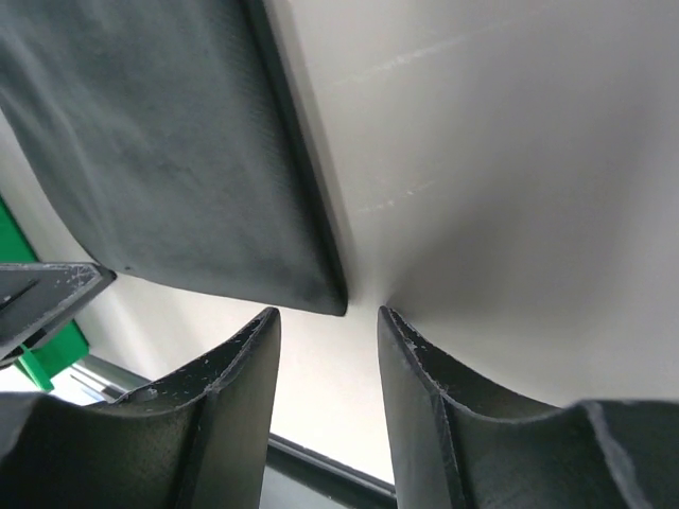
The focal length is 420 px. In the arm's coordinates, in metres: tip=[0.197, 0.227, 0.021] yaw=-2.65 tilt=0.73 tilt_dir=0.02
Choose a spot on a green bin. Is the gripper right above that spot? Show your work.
Green bin: at (48, 355)
Where the gripper would land: (344, 301)
Offset right in the image ~ -0.377 m
Offset up in the image ~ -0.240 m
Image right, in the arm's axes = (cos(yaw), sin(yaw)) = (cos(-2.65), sin(-2.65)) = (-0.882, -0.472)
Image up, in the arm's axes = (-sin(yaw), cos(yaw)) = (0.472, -0.882)
Move = offset right * image right + offset up * image up = -0.377 * (-0.882, -0.472) + (-0.240) * (0.472, -0.882) = (0.219, 0.390) m
New position = tip + move = (0.197, 0.227) + (0.219, 0.390) = (0.416, 0.617) m
Length of the move = sqrt(0.219**2 + 0.390**2) = 0.447 m
Lined up (within 0.02 m)? 0.447 >= 0.02, so no
